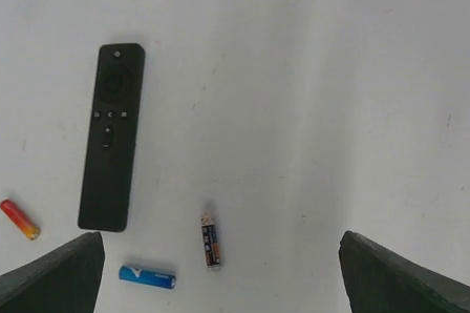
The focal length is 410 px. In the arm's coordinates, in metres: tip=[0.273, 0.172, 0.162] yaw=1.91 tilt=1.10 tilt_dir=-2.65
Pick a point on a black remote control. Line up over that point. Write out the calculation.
Black remote control: pixel (112, 129)
Where the gripper would land: (280, 256)
Offset right in the image: about -0.124 m
Offset up in the image: about 0.098 m
Image right, in the arm's axes = (cos(yaw), sin(yaw)) = (cos(1.91), sin(1.91)) = (-0.333, 0.943)
Image up, in the arm's axes = (-sin(yaw), cos(yaw)) = (-0.943, -0.333)
Move = offset right * image right + offset up * image up = -0.124 * (-0.333, 0.943) + 0.098 * (-0.943, -0.333) = (-0.051, -0.150) m
Target = tip + move = (0.273, 0.172) + (-0.051, -0.150) = (0.222, 0.022) m
Distance to move = sqrt((-0.051)^2 + (-0.150)^2) = 0.158 m
Lined up to begin with (within 0.02 m)? 0.158 >= 0.02, so no
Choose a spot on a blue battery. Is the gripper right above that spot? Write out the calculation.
Blue battery: pixel (129, 273)
Where the gripper would land: (280, 256)
Offset right in the image: about -0.111 m
Offset up in the image: about -0.012 m
Image right, in the arm's axes = (cos(yaw), sin(yaw)) = (cos(1.91), sin(1.91)) = (-0.333, 0.943)
Image up, in the arm's axes = (-sin(yaw), cos(yaw)) = (-0.943, -0.333)
Move = offset right * image right + offset up * image up = -0.111 * (-0.333, 0.943) + (-0.012) * (-0.943, -0.333) = (0.048, -0.101) m
Target = tip + move = (0.273, 0.172) + (0.048, -0.101) = (0.321, 0.071) m
Distance to move = sqrt(0.048^2 + (-0.101)^2) = 0.112 m
Lined up (within 0.02 m)? 0.112 >= 0.02, so no
